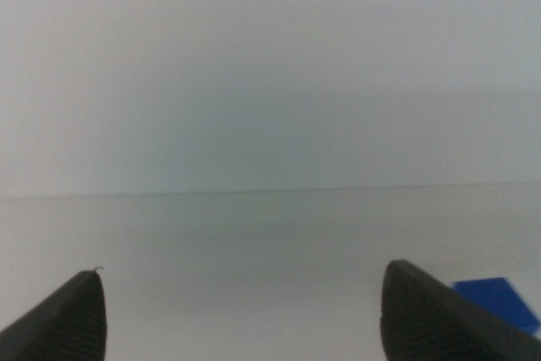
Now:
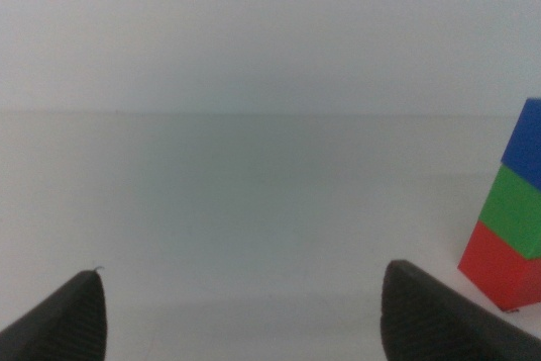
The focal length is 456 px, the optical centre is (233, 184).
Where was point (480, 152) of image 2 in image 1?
[452, 235]
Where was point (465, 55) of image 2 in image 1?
[446, 135]
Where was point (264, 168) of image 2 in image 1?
[258, 264]
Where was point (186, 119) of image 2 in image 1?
[190, 201]
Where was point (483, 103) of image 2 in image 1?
[463, 171]
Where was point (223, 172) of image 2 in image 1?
[222, 270]
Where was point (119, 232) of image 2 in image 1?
[136, 346]
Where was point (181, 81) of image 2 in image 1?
[185, 168]
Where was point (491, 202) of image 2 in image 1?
hidden
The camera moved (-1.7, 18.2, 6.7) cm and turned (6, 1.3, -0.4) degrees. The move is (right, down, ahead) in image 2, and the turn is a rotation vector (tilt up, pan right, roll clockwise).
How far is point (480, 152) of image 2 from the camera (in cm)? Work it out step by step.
Match in image 1: (452, 235)
Lens distortion: small
Without the rotation = (452, 235) rotated by (-6, -1.3, 0.4) degrees = (443, 285)
Shift in y = 285 - 152 = 133 px
Pixels from centre = 285 - 184 = 101 px
Depth = (focal length * move down - pixels from centre * move ahead) / shift = (456 * 18.2 - 101 * 6.7) / 133 = (8299.2 - 676.7) / 133 = 7622.5 / 133 = 57.3 cm
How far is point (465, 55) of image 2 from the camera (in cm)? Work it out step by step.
Match in image 1: (446, 135)
Lens distortion: small
Without the rotation = (446, 135) rotated by (-6, -1.3, 0.4) degrees = (433, 185)
Shift in y = 185 - 55 = 130 px
Pixels from centre = 185 - 184 = 1 px
Depth = (focal length * move down - pixels from centre * move ahead) / shift = (456 * 18.2 - 1 * 6.7) / 130 = (8299.2 - 6.7) / 130 = 8292.5 / 130 = 63.8 cm
